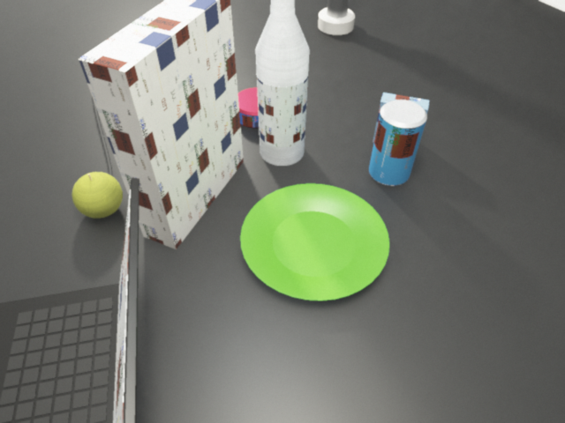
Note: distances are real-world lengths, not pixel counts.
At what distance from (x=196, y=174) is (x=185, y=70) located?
0.495 ft

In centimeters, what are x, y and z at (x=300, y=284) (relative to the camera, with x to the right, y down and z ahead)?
(2.3, 9.4, 57.3)

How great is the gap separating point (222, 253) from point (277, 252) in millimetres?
76

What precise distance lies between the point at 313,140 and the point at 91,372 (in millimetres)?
499

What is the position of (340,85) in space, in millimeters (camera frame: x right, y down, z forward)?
(118, -258, 903)

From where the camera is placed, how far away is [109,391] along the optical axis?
1.576ft

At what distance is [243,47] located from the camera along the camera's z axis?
1005 millimetres

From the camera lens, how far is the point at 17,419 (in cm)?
46.1

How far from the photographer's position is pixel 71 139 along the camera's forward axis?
78.4cm

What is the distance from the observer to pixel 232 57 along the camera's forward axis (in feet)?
1.964

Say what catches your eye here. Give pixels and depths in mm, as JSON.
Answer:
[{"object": "box", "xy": [170, 110], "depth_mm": 505}, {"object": "plate", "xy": [314, 241], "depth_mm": 629}, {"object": "can", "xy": [396, 142], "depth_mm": 641}]

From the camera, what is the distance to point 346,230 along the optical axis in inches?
25.31

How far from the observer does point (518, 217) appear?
667 mm

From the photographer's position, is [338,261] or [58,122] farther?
[58,122]

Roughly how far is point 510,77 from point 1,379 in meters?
1.009

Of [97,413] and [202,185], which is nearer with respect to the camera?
[97,413]

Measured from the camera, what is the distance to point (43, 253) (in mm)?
618

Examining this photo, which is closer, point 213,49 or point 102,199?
point 213,49
